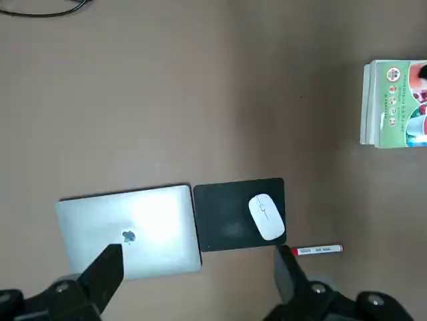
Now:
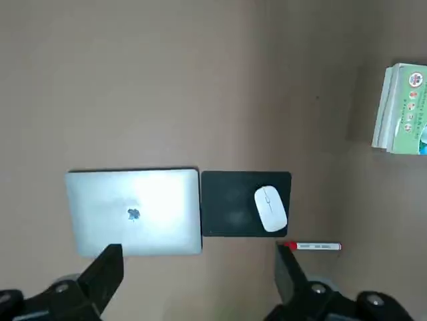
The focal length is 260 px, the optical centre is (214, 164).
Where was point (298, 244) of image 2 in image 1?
[299, 250]
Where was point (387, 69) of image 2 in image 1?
[365, 66]
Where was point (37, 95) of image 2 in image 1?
[21, 127]
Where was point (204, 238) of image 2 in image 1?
[203, 254]
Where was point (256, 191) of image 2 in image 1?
[250, 201]
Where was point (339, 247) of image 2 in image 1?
[340, 249]
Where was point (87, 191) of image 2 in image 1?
[80, 218]
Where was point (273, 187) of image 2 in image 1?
[267, 195]
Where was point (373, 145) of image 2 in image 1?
[361, 142]
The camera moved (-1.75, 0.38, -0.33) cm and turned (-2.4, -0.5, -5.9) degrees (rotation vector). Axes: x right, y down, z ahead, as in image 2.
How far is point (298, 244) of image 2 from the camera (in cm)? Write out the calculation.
Same point in image 1: (299, 250)
Lens distortion: small
Without the rotation = (299, 250) rotated by (2.4, 0.5, 5.9) degrees = (292, 247)
Shift in x = 292 - 298 = -6 px, too small to triangulate
Estimated depth: about 62.9 cm
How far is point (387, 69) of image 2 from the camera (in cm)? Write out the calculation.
Same point in image 1: (365, 66)
Lens distortion: small
Without the rotation = (365, 66) rotated by (2.4, 0.5, 5.9) degrees = (381, 69)
Shift in x = 381 - 387 = -6 px, too small to triangulate
Estimated depth: about 55.1 cm
